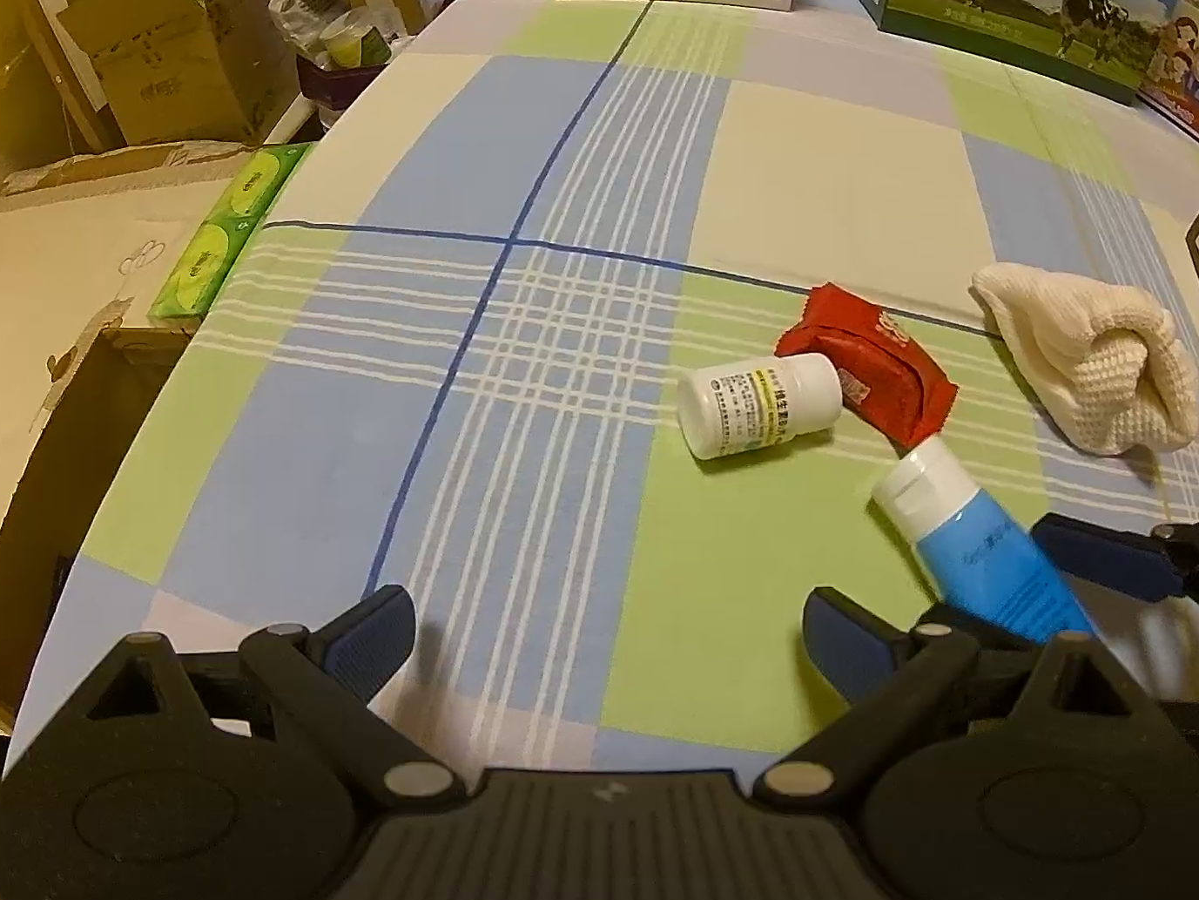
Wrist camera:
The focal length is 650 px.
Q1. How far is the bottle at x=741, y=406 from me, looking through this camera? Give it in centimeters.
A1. Approx. 18.9 centimeters.

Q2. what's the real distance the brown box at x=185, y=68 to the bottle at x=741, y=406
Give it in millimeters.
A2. Approx. 1023 millimeters.

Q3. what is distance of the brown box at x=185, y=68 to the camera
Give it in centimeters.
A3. Approx. 71.0 centimeters.

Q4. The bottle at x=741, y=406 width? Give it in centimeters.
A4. Approx. 2.6 centimeters.

